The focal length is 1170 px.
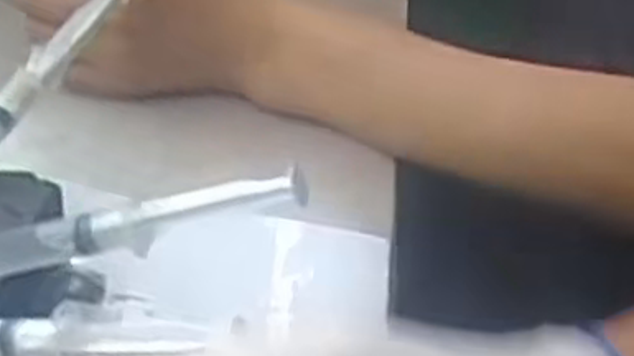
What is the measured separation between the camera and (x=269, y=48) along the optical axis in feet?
2.027

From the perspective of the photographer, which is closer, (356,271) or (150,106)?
(356,271)

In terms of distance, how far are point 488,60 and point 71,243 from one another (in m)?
0.246

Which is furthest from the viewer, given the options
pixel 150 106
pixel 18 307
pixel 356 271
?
pixel 150 106

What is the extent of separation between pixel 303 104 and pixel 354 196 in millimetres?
64

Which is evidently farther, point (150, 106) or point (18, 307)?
point (150, 106)

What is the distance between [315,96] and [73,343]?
24.7cm

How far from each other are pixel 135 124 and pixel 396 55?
146 mm

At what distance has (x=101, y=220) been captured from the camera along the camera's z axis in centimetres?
45.4

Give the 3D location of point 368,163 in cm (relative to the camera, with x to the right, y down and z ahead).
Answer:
(2.7, -0.7, 61.8)

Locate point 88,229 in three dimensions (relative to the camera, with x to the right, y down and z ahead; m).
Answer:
(-0.089, 0.020, 0.457)

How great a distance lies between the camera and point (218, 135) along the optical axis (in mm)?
633

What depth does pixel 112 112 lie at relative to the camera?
0.638m

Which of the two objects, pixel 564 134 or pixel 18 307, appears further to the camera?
pixel 564 134

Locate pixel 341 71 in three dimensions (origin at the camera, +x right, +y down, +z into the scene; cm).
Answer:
(1.3, -5.5, 61.2)

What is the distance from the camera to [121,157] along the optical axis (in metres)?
0.614

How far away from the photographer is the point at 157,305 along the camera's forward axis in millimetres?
519

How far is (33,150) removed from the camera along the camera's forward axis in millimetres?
611

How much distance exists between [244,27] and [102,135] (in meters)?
0.095

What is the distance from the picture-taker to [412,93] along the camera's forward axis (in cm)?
59.8

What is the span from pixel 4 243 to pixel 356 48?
221 mm

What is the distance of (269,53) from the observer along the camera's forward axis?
0.619 m

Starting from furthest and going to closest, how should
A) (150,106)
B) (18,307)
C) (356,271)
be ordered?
(150,106) → (356,271) → (18,307)
